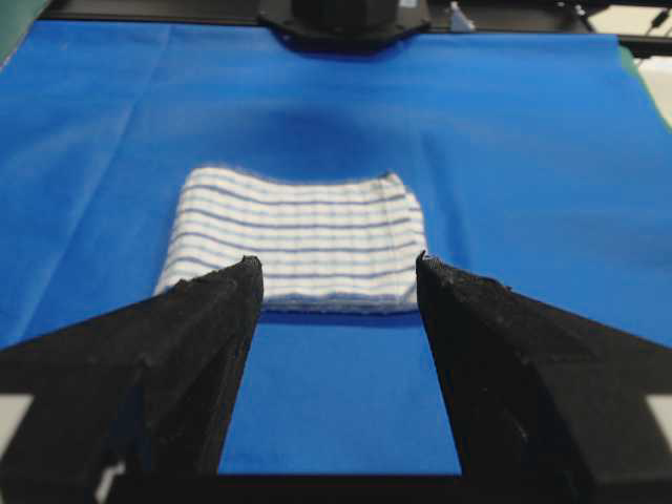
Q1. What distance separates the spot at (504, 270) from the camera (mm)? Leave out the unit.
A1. 480

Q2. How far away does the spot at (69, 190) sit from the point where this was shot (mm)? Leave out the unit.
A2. 543

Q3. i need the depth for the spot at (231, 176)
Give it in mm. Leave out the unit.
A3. 523

